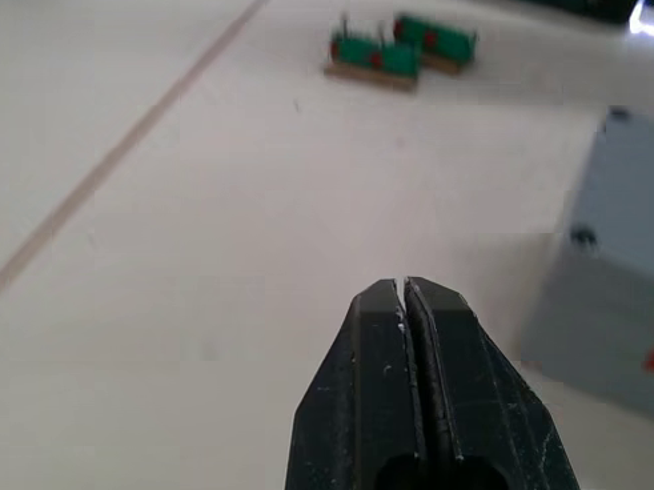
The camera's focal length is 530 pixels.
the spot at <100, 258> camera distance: 19.8 cm.
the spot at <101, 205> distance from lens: 21.6 cm.
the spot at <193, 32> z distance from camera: 30.8 cm.
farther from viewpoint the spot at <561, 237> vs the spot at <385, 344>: The spot at <561, 237>.
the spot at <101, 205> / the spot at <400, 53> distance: 16.7 cm.
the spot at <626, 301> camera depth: 13.1 cm.
